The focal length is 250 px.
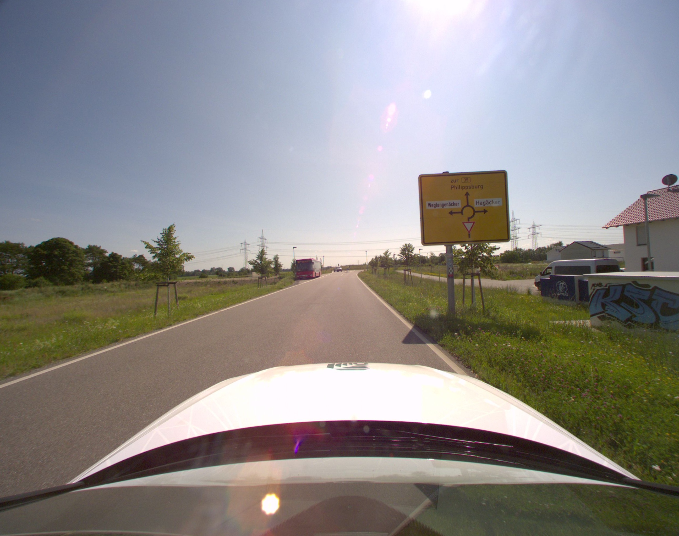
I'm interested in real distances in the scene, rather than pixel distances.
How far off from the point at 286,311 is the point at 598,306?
10839 millimetres

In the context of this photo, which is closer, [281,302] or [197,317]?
[197,317]

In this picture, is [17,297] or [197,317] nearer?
[197,317]

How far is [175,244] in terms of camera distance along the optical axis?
11045 millimetres

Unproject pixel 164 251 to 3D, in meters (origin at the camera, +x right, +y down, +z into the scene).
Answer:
(-7.50, -0.62, 10.63)

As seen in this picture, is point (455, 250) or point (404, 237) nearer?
point (404, 237)

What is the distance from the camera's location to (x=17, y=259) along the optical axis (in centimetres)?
7142

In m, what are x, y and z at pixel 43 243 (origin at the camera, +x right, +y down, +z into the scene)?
(-74.94, -5.60, 63.30)

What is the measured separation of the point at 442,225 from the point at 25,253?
11508 cm

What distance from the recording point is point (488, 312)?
1012 cm

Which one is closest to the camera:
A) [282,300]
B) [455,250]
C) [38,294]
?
[455,250]

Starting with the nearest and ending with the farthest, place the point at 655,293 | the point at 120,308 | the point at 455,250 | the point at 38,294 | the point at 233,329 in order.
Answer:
1. the point at 233,329
2. the point at 655,293
3. the point at 455,250
4. the point at 120,308
5. the point at 38,294

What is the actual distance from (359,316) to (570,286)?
1153cm

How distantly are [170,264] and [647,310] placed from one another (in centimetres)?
1674

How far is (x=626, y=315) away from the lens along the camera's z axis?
25.9 ft

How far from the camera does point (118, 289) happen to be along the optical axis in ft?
183

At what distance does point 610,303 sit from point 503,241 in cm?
385

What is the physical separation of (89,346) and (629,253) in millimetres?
32824

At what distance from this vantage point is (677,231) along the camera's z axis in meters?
18.2

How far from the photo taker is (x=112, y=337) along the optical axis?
5.85 m

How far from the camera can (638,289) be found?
7585mm

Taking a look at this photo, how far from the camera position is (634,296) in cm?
770

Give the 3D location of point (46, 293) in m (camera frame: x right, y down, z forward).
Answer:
(-50.94, 4.58, 43.41)
